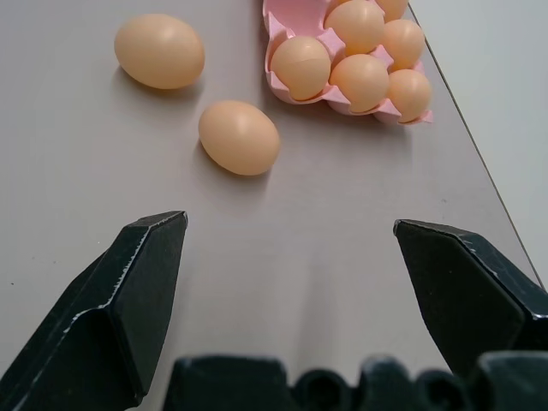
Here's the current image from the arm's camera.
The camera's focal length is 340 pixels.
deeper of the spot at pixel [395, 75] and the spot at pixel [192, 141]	The spot at pixel [395, 75]
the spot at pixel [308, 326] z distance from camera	0.165m
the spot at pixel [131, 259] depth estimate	0.065m
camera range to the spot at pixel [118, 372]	0.063m
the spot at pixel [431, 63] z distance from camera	0.330m
